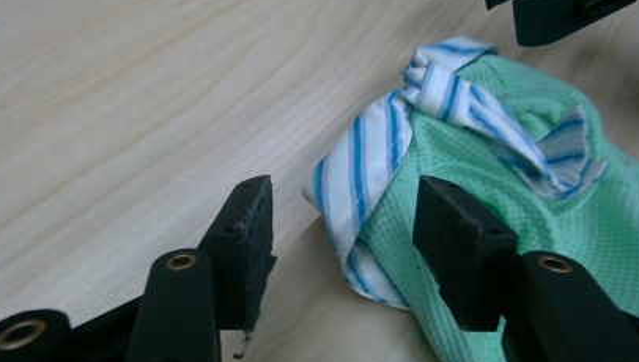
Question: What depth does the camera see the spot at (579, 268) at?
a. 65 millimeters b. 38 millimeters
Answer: a

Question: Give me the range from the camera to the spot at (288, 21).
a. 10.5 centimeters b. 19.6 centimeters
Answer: b

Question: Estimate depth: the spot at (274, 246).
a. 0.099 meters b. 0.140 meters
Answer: b

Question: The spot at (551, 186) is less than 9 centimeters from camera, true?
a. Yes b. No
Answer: b

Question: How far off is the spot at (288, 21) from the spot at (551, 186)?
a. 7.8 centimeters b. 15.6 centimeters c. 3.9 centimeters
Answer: b

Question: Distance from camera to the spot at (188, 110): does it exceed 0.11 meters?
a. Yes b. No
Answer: a

